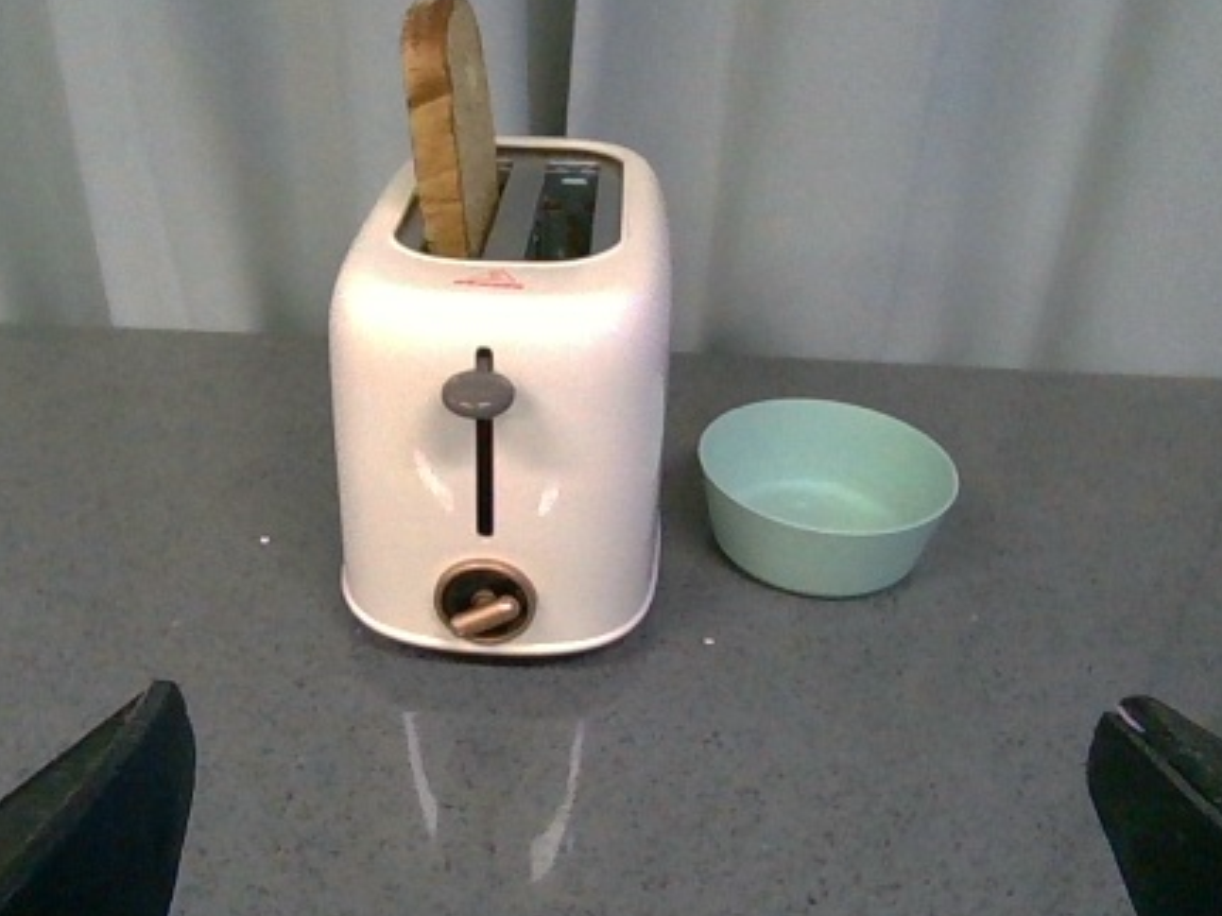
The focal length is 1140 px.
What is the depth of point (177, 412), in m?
0.669
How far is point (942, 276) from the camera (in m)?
0.708
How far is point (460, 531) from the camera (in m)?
0.425
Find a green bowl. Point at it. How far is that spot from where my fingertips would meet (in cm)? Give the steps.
Where the fingertips would meet: at (630, 731), depth ≈ 10.2 cm
Green bowl: at (832, 492), depth ≈ 58.3 cm
Forward = object depth - fingertip depth = 58.3 - 10.2 = 48.1 cm
Right of the fingertips ≈ 14.6 cm
Down from the fingertips ≈ -2.2 cm
Straight-line distance = √(forward² + right² + down²) = √(48.1² + 14.6² + (-2.2)²) = 50.3 cm
